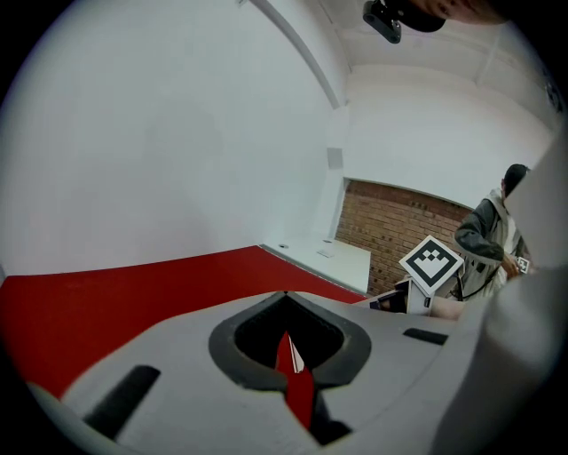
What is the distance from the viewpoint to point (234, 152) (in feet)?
1.672

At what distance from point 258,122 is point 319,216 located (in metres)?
1.065

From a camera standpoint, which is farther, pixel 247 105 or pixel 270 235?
pixel 270 235

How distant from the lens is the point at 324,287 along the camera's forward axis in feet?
1.620

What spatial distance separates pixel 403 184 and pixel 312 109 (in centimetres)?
105.1

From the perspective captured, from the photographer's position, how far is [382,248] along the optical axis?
1262 millimetres

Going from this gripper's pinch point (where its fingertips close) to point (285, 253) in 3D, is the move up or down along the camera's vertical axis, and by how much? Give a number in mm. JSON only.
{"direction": "down", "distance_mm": 95}

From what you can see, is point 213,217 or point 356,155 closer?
point 213,217

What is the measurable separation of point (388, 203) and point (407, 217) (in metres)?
0.252

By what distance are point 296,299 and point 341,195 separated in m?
1.495

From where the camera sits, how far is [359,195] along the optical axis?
1377 millimetres

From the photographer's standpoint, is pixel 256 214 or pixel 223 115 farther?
pixel 256 214

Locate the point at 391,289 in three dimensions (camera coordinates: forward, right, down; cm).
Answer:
(119.7, 120.7, 69.8)

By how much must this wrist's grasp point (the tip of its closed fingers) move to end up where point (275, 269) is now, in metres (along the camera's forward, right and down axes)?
(0.450, -0.047, 0.128)

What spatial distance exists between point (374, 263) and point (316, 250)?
2.999ft

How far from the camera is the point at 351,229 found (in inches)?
57.10

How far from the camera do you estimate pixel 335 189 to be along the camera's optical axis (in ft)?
4.317

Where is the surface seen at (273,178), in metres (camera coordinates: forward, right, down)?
(0.743, -0.063, -0.284)

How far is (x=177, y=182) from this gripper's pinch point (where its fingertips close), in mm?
500

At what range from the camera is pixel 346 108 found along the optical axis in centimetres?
105.6

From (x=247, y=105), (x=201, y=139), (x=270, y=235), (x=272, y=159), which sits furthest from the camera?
(x=270, y=235)

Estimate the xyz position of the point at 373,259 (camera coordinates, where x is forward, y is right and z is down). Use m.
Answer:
(1.322, 0.989, 0.353)

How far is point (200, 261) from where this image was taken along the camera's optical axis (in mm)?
475

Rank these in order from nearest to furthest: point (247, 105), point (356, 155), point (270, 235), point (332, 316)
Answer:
point (332, 316) → point (247, 105) → point (270, 235) → point (356, 155)

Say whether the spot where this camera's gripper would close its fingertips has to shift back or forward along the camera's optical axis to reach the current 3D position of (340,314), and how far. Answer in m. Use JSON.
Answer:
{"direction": "back", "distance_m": 0.046}

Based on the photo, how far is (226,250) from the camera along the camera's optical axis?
0.621 metres

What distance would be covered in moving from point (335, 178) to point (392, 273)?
1.215m
